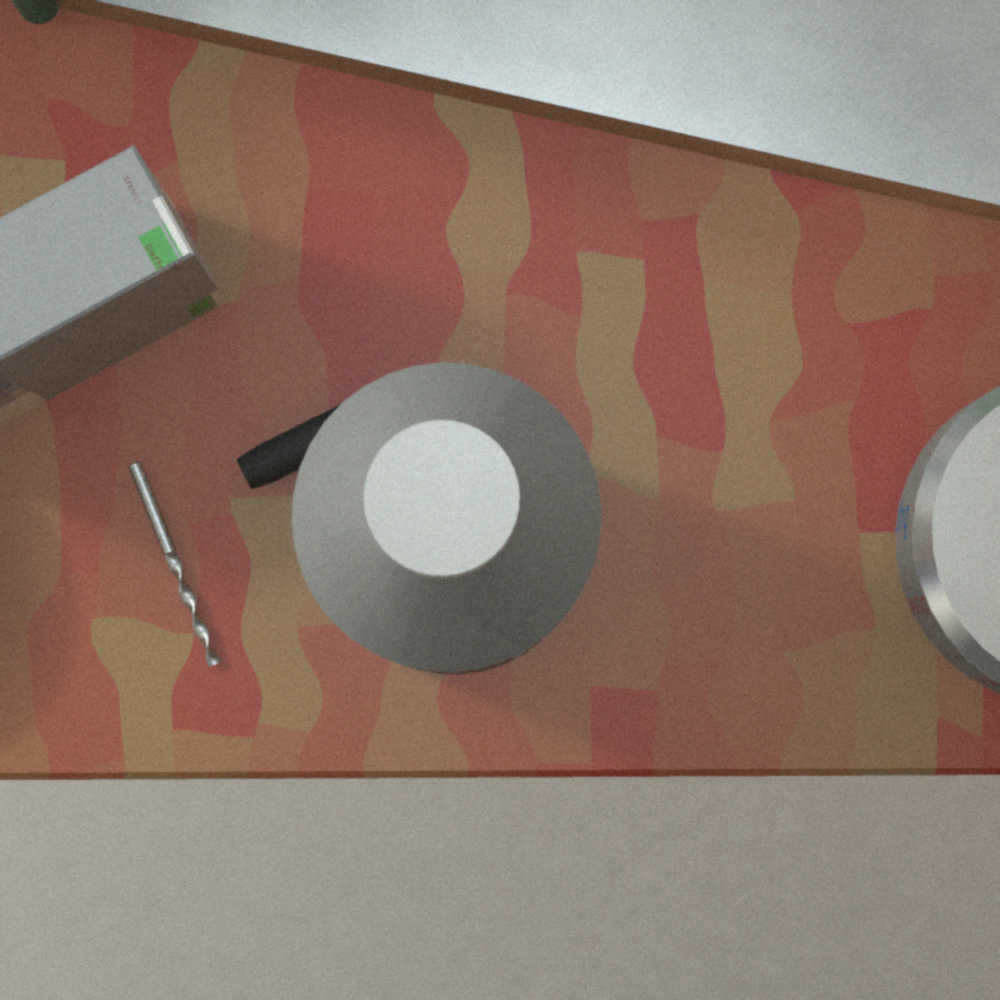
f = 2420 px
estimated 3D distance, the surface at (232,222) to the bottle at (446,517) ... 20 cm
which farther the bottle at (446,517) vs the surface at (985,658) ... The surface at (985,658)
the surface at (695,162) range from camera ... 64 cm
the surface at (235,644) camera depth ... 63 cm
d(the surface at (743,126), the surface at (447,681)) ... 16 cm
